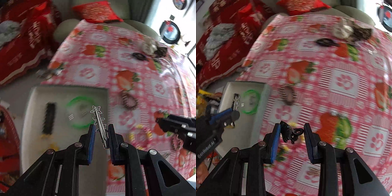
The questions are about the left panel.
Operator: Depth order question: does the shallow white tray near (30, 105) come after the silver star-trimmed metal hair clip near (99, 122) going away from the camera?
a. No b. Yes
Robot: b
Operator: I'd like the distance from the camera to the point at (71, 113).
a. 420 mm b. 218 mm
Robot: b
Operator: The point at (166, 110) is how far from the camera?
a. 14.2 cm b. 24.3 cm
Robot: b
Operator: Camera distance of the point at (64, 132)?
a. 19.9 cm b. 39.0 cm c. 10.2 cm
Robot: a
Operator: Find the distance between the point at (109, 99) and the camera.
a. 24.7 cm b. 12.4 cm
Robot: a
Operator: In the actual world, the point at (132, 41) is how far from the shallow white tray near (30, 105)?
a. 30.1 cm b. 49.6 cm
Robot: b
